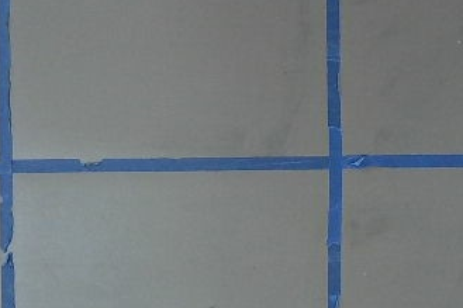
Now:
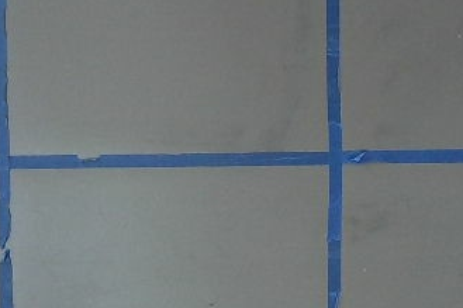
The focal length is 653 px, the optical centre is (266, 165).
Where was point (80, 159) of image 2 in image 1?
[83, 163]
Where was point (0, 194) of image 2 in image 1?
[3, 198]
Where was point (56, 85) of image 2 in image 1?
[59, 89]
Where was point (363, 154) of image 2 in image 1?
[363, 158]
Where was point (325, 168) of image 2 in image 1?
[325, 172]
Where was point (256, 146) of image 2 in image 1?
[257, 151]
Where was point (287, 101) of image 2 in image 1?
[288, 106]
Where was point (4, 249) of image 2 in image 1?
[7, 252]
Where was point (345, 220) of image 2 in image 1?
[345, 224]
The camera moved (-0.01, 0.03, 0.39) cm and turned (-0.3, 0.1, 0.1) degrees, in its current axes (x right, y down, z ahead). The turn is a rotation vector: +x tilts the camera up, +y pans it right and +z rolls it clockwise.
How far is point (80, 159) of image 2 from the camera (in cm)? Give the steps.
Match in image 1: (83, 163)
Lens distortion: small
Without the rotation = (83, 163) rotated by (0.3, -0.1, -0.1) degrees = (82, 160)
Shift in x = 82 − 80 = 2 px, too small to triangulate
Depth by eye ≈ 48.0 cm
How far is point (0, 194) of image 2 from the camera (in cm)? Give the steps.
Match in image 1: (3, 198)
Lens distortion: small
Without the rotation = (3, 198) rotated by (0.3, -0.1, -0.1) degrees = (2, 195)
Shift in x = 2 − 0 = 2 px, too small to triangulate
Depth by eye ≈ 47.8 cm
